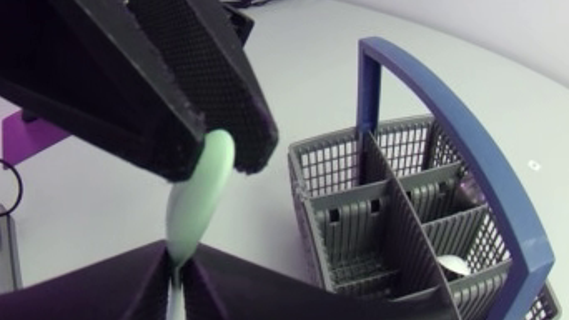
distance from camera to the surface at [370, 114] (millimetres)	318
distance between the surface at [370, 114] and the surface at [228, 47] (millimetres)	239
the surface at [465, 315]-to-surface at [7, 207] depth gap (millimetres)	229
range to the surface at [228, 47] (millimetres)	96
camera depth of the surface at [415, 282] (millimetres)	267
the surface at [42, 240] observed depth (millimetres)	418
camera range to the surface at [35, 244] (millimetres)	413
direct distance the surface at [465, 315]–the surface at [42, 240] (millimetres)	487
